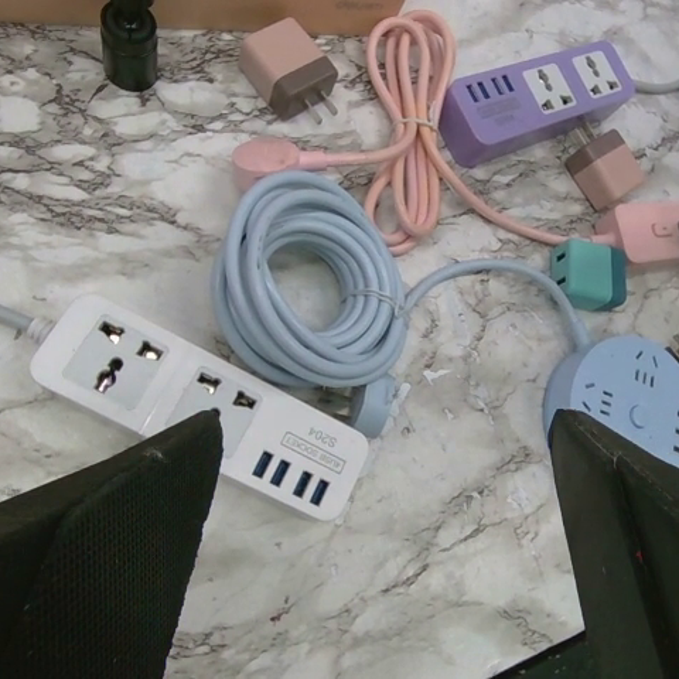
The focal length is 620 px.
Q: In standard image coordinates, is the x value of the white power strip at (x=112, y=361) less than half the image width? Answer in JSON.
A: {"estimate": "yes"}
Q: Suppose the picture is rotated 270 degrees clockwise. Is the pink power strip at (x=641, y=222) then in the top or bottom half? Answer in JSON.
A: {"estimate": "top"}
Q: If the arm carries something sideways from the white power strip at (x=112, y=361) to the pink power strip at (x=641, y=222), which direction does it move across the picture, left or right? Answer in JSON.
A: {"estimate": "right"}
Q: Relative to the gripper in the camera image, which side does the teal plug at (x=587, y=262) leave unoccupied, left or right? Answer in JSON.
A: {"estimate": "left"}
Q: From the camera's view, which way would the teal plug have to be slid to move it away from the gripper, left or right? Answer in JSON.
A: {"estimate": "right"}
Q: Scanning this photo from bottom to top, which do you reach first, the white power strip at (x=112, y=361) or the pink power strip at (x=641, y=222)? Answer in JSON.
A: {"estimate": "the white power strip"}
